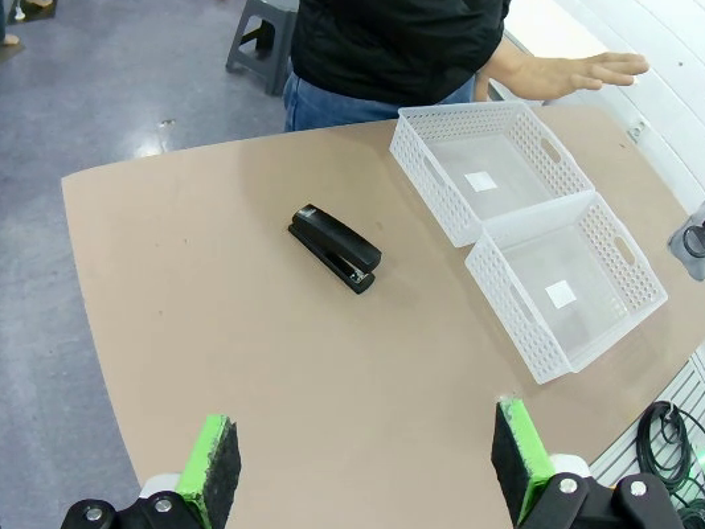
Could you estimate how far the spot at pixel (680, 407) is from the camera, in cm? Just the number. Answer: 79.5
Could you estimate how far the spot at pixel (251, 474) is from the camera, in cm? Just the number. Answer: 41.6
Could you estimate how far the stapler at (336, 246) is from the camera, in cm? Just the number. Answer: 53.8
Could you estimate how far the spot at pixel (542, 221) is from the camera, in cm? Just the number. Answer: 67.4
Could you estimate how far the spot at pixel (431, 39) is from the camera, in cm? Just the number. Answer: 57.9
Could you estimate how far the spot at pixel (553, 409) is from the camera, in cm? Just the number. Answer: 55.3
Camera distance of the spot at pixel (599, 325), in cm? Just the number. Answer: 65.1
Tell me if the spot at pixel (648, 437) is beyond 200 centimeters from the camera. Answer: No.
